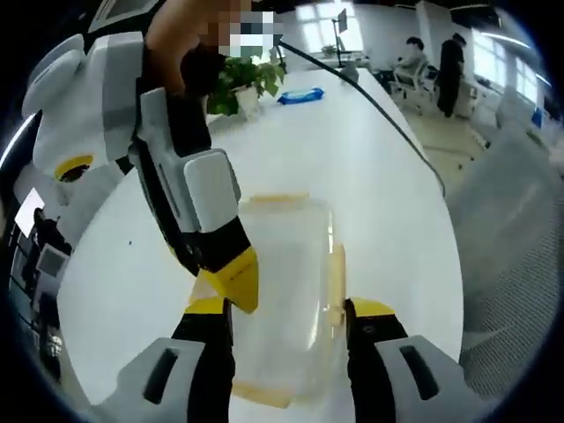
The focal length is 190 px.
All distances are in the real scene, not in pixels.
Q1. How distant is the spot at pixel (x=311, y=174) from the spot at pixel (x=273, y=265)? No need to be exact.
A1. It comes to 17 centimeters.

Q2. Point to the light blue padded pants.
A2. I can't tell, because I don't see any light blue padded pants.

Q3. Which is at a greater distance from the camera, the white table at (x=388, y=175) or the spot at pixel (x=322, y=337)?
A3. The white table at (x=388, y=175).

